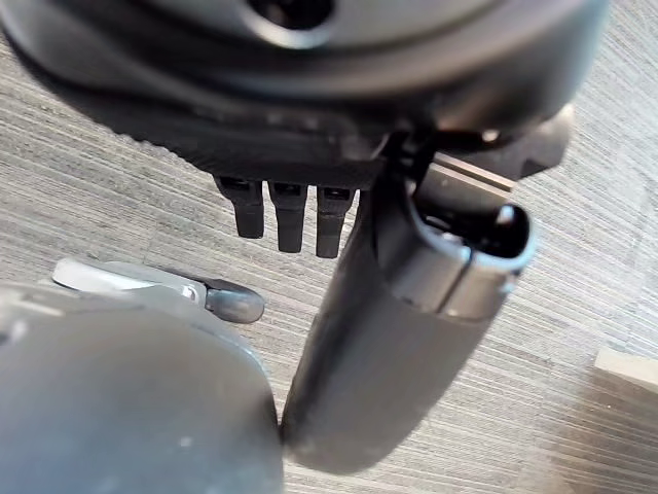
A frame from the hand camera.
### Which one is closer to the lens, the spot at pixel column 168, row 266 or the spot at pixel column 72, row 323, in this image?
the spot at pixel column 72, row 323

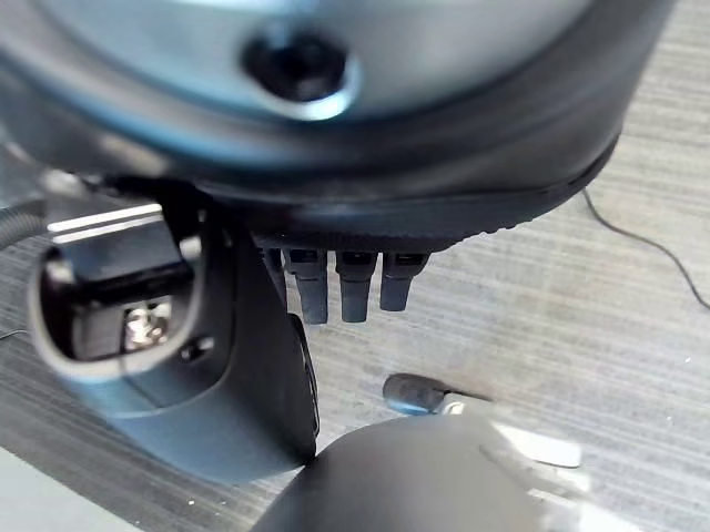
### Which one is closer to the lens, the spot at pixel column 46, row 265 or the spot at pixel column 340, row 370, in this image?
the spot at pixel column 46, row 265

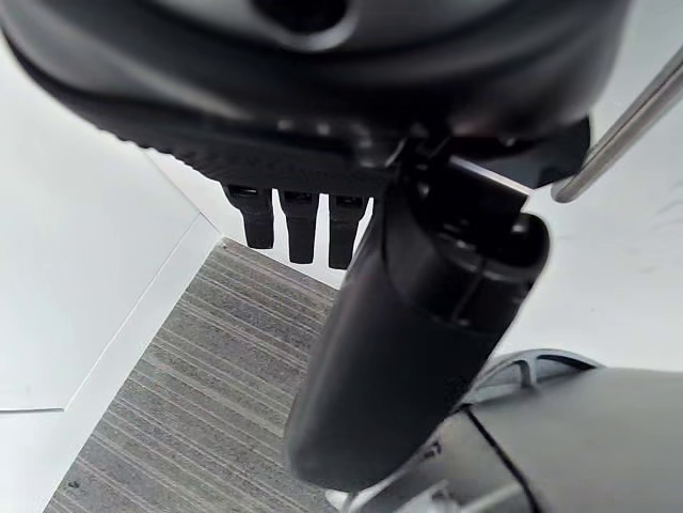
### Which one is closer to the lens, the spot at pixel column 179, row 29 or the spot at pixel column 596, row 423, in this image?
the spot at pixel column 179, row 29

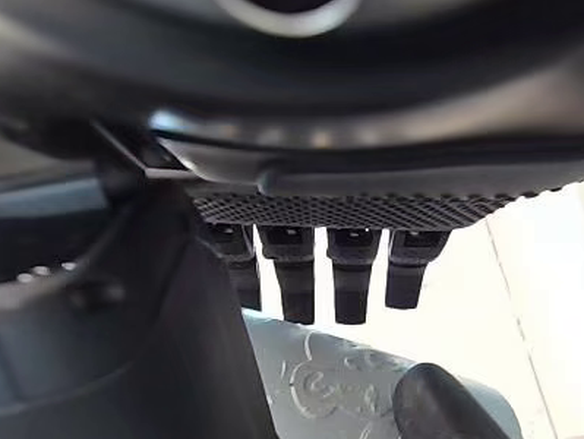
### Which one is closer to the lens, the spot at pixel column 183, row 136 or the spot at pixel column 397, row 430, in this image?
the spot at pixel column 183, row 136

